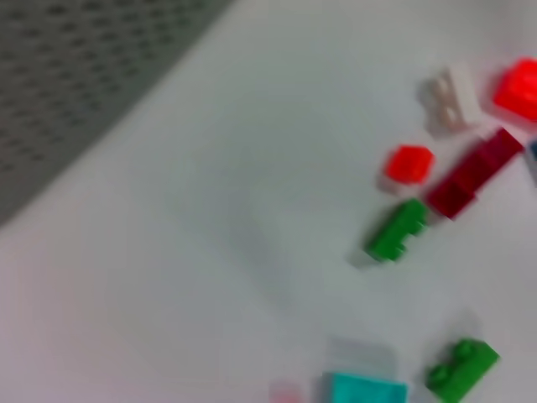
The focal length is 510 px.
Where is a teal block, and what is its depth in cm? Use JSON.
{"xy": [365, 388], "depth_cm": 23.0}
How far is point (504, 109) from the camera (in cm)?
25.7
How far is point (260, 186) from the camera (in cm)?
24.9
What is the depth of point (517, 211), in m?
0.249
